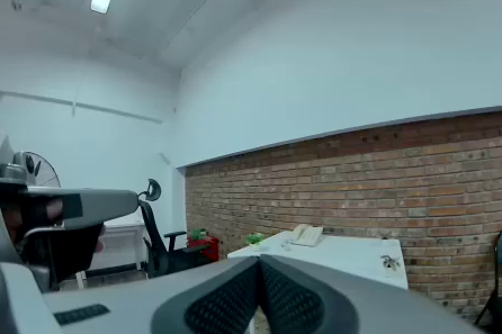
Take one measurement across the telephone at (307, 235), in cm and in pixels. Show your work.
Actual size: about 16.3 cm
Edges: (293, 232), (320, 238)
Size in the image = sqrt((320 - 293)^2 + (238 - 232)^2) = 28 px
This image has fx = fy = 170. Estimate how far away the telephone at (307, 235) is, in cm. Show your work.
Distance from the camera = focal length * actual size / size in the image = 170 * 16.3 / 28 = 99.0 cm
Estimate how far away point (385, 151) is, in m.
0.88
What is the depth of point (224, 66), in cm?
171.7
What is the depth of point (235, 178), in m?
1.70
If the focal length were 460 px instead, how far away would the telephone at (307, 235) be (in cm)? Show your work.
Distance from the camera = focal length * actual size / size in the image = 460 * 16.3 / 28 = 267.8 cm
